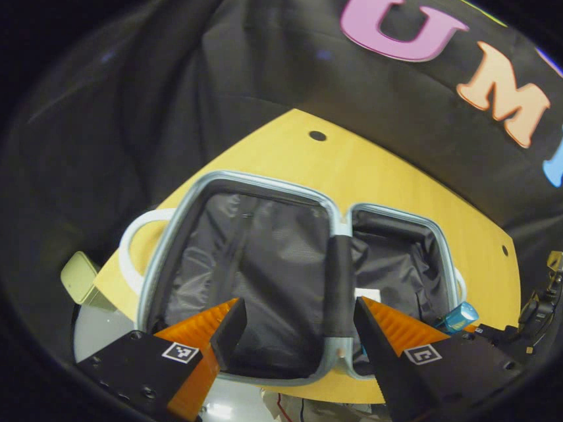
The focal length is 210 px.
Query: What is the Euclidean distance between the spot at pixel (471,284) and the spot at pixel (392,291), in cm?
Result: 30.4cm
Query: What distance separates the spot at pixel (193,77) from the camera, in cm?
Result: 57.1cm
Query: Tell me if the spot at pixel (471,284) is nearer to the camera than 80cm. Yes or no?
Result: yes
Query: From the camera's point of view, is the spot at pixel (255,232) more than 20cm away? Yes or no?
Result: yes
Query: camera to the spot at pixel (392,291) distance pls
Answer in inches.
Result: 11.4in
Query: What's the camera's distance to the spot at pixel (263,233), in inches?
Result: 11.6in
